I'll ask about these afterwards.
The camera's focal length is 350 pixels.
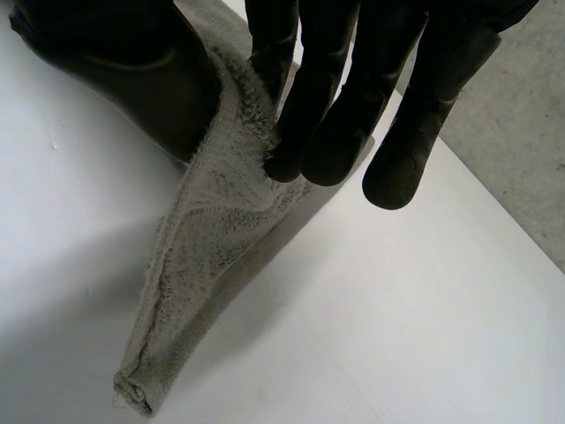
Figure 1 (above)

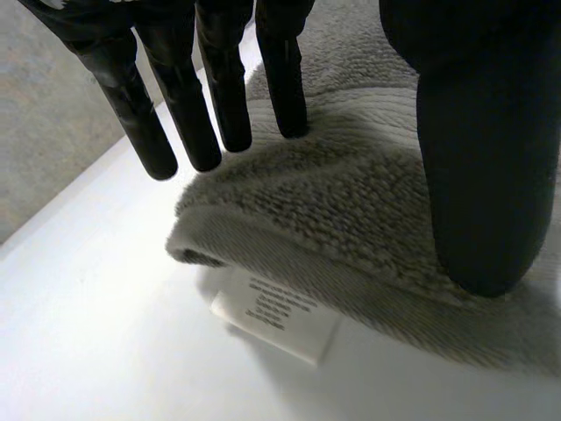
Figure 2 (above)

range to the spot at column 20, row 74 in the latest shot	549 millimeters
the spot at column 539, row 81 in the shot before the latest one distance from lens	537 millimeters
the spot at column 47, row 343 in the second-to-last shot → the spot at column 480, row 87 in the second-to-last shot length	674 millimeters
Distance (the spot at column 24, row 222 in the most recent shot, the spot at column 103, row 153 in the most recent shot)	185 millimeters
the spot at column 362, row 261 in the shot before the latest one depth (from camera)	322 millimeters
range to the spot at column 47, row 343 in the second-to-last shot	180 millimeters
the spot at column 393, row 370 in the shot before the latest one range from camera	279 millimeters
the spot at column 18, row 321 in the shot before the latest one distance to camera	179 millimeters
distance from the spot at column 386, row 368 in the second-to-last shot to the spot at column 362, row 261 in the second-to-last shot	92 millimeters
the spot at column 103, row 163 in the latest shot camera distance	555 millimeters
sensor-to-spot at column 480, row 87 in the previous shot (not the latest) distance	585 millimeters
